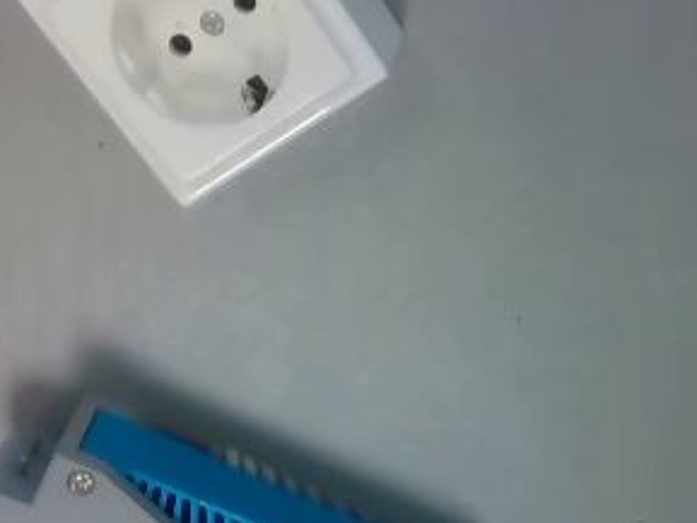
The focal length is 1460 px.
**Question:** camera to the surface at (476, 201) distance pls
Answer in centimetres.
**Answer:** 40.6 cm

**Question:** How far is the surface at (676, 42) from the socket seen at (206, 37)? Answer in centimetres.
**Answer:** 12.2 cm

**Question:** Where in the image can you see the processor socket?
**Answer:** No processor socket visible

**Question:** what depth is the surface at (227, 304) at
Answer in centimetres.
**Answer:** 42.2 cm

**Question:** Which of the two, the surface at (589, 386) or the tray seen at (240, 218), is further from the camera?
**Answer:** Tray not visible

